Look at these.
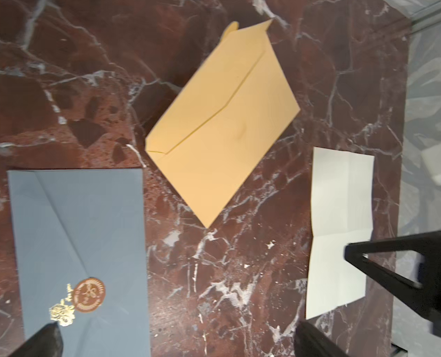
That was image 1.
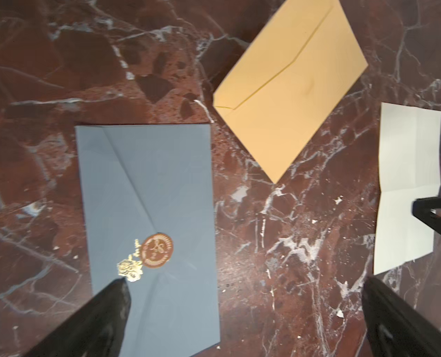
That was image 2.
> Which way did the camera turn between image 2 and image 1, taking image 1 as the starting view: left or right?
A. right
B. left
B
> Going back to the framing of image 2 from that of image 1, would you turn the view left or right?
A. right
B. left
B
